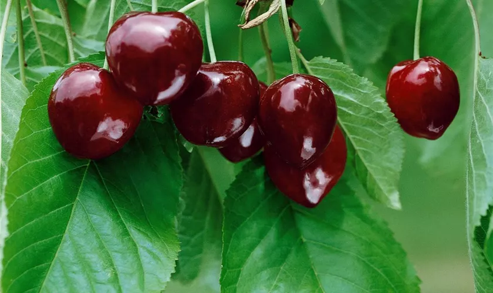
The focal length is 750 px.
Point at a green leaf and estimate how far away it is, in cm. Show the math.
Location: (365, 129)
Endpoints: (335, 60), (399, 207)
Size in the image = sqrt((399 - 335)**2 + (207 - 60)**2) = 160 px
Physical size ~ 4.4 cm
Depth = focal length * physical size / size in the image = 750 * 4.4 / 160 = 20.6 cm
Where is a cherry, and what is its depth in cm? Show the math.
Location: (91, 112)
Endpoints: (63, 73), (117, 149)
Size in the image = sqrt((117 - 63)**2 + (149 - 73)**2) = 93 px
Physical size ~ 2.2 cm
Depth = focal length * physical size / size in the image = 750 * 2.2 / 93 = 17.7 cm
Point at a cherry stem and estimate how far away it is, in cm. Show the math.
Location: (240, 38)
Endpoints: (239, 60), (243, 11)
Size in the image = sqrt((243 - 239)**2 + (60 - 11)**2) = 49 px
Physical size ~ 1.5 cm
Depth = focal length * physical size / size in the image = 750 * 1.5 / 49 = 23.0 cm
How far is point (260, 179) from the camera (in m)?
0.22
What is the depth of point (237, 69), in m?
0.18
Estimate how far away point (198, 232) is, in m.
0.27
